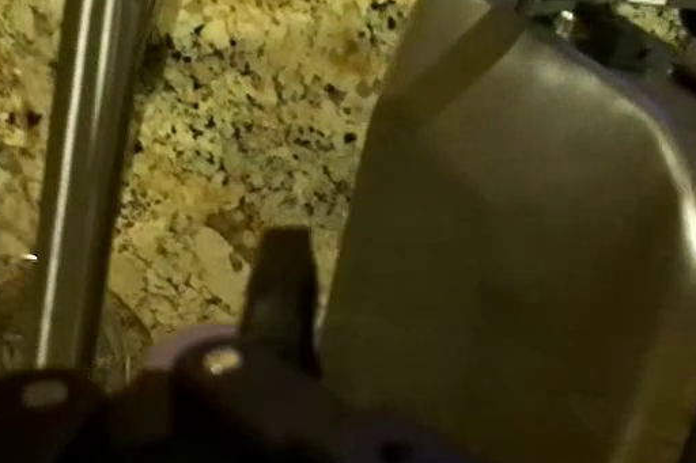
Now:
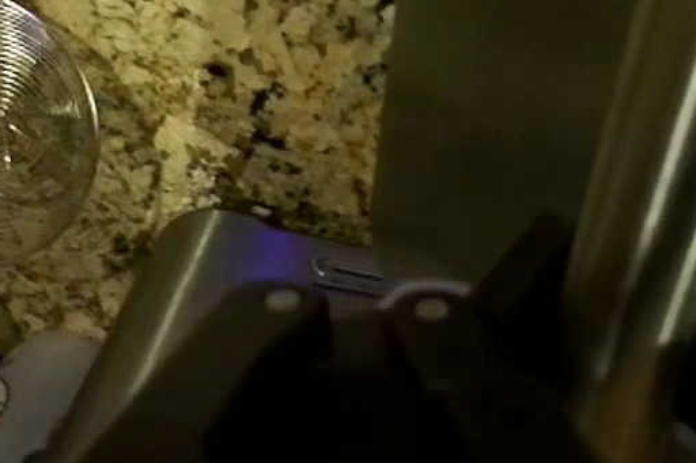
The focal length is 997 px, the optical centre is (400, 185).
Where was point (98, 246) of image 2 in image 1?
out of view
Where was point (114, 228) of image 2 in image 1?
out of view
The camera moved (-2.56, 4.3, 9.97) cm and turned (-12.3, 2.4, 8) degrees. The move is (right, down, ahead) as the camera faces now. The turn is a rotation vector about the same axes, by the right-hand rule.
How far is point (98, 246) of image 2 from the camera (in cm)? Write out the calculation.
Same point in image 1: out of view, so can't triangulate
Estimated depth ≈ 57.6 cm
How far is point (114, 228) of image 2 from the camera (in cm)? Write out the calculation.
Same point in image 1: out of view, so can't triangulate
Estimated depth ≈ 56.7 cm
